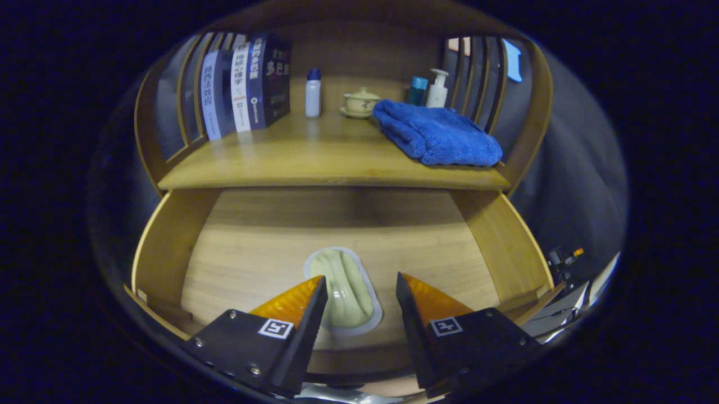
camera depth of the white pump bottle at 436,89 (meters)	0.307
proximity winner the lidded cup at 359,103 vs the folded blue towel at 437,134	folded blue towel
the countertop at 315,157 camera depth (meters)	0.205
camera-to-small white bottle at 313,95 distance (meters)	0.292
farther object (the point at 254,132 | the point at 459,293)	point at 254,132
